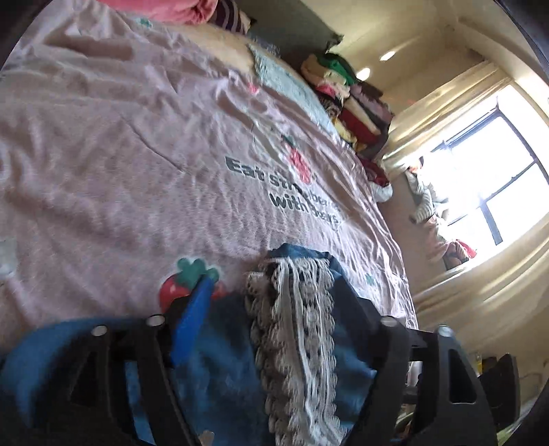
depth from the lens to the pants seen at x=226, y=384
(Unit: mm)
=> The depth is 95 mm.
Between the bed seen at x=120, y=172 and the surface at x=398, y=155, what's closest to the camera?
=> The bed seen at x=120, y=172 is closer.
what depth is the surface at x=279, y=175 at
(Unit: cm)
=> 28.1 cm, roughly.
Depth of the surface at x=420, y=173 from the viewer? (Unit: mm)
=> 1652 mm from the camera.
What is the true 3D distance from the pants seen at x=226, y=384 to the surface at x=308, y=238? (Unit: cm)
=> Around 19.4 cm.
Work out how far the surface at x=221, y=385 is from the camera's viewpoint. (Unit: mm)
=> Close to 92 mm.
